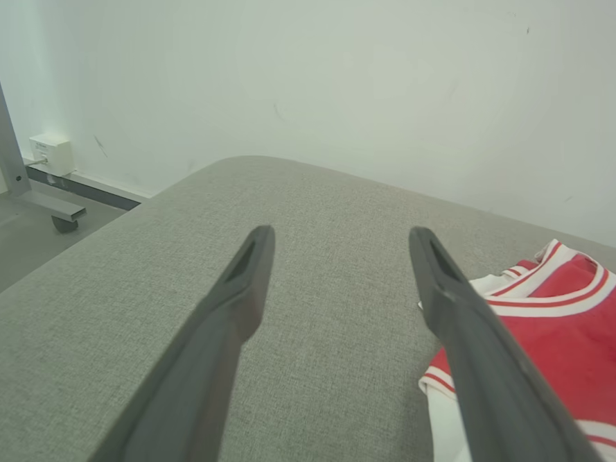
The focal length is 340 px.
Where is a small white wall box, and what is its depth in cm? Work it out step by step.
Position in the image: (50, 147)
Edge pixels: (48, 133), (56, 175)
Span in the image = √((56 − 48)² + (175 − 133)²) = 43 px
Real span ≈ 10.6 cm
Depth = focal length × real span / span in the image = 340 × 10.6 / 43 = 83.8 cm
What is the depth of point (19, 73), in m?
0.789
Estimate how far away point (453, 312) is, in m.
0.077
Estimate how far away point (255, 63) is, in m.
0.646
